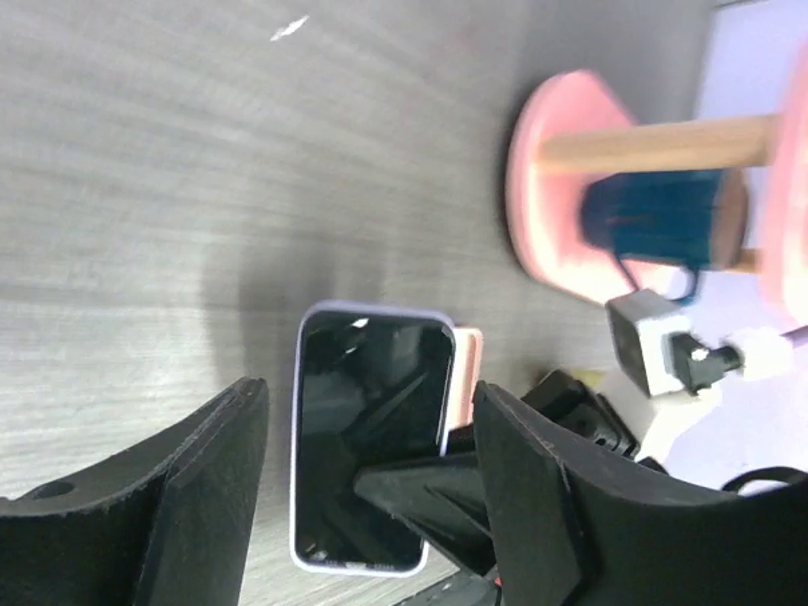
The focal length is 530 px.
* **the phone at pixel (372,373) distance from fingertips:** 10 cm
